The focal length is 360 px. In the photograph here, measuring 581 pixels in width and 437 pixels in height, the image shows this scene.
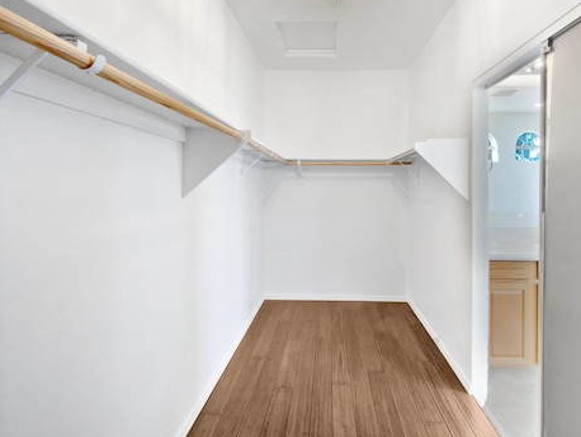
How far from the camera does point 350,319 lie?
3.53 metres

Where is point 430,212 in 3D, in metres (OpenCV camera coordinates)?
(1.23, -0.06, 3.03)

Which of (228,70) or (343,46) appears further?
(343,46)

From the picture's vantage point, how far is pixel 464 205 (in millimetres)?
2252

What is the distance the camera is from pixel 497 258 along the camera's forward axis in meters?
2.45

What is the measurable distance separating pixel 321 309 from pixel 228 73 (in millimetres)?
2499

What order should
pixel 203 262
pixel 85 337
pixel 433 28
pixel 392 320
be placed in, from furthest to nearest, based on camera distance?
pixel 392 320, pixel 433 28, pixel 203 262, pixel 85 337

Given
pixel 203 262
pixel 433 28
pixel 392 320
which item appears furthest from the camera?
pixel 392 320

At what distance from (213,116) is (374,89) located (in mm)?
2986

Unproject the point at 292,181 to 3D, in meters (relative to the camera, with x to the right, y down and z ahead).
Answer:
(0.04, -0.44, 4.08)

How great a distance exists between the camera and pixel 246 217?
11.0 feet

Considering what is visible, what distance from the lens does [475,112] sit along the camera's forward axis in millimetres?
2063

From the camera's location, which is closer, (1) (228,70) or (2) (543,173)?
(2) (543,173)

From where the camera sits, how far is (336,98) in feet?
12.9

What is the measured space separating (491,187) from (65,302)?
355 cm

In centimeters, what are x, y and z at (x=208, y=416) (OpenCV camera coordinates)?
(-45, 110, 218)

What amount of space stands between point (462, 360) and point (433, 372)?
24cm

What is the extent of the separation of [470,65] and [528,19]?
0.68 meters

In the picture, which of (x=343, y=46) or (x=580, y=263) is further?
(x=343, y=46)

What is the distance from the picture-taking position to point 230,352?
286 cm

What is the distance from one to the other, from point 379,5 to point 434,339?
104 inches

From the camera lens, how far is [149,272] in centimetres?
158

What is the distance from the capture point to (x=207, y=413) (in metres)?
2.20
